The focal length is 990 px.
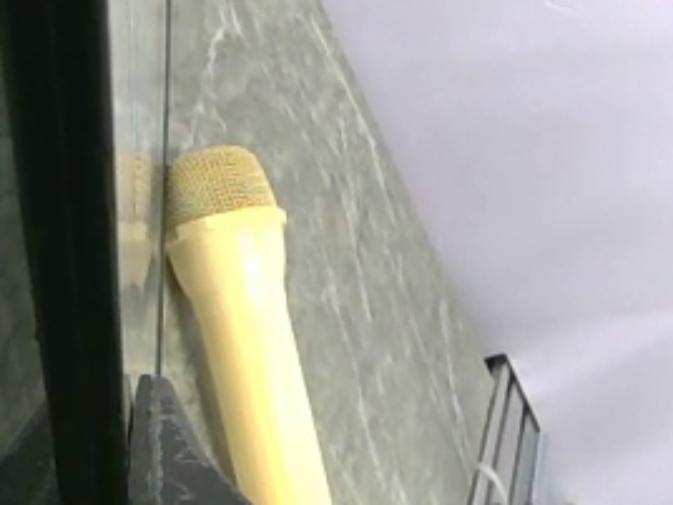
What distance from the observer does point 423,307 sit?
2.246ft

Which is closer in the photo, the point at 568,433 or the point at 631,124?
the point at 631,124

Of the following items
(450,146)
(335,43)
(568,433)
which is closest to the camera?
(335,43)

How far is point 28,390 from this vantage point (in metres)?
0.288

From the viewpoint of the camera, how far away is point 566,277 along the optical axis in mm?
796

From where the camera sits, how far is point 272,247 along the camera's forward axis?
375 millimetres

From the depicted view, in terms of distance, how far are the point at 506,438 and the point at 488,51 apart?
283mm

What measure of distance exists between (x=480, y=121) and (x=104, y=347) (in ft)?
2.339

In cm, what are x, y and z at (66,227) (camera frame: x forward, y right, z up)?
(5.9, -1.7, 0.2)

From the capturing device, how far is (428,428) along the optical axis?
0.610m

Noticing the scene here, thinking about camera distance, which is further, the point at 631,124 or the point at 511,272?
the point at 511,272

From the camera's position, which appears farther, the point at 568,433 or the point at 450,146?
the point at 568,433

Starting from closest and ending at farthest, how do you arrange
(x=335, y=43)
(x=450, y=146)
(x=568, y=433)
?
1. (x=335, y=43)
2. (x=450, y=146)
3. (x=568, y=433)

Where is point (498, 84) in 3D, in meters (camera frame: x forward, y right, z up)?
(0.751, 0.114, 0.122)

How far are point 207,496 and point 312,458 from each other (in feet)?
0.913

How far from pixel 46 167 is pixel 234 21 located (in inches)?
19.93

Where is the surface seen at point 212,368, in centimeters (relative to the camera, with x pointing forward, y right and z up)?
(36.6, -4.7, -4.3)

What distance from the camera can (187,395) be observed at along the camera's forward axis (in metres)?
0.361

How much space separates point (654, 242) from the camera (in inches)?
30.47

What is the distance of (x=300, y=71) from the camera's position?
0.622 m

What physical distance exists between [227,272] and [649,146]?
0.473 metres

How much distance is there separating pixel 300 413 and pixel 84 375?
1.000 ft

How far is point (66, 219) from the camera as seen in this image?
0.194 feet
